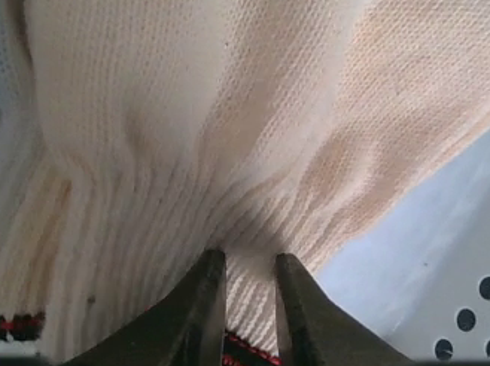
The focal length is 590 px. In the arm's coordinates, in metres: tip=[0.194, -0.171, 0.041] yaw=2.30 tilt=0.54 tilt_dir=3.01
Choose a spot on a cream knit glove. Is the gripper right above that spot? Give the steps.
Cream knit glove: pixel (282, 21)
Where the gripper would land: (249, 264)
Gap right in the image ≈ 0.006 m
Gap up in the image ≈ 0.061 m
Image right, in the arm's axes = (cos(yaw), sin(yaw)) = (cos(2.30), sin(2.30)) = (-0.666, 0.746)
Image up, in the arm's axes = (-sin(yaw), cos(yaw)) = (-0.746, -0.666)
Move = gap right · image right + gap up · image up = 0.006 · (-0.666, 0.746) + 0.061 · (-0.746, -0.666) = (-0.050, -0.036) m
Target = tip + move = (0.194, -0.171) + (-0.050, -0.036) = (0.144, -0.207) m
Length of the move = √((-0.050)² + (-0.036)²) = 0.062 m
Lined up (within 0.02 m)? 0.062 ≥ 0.02, so no
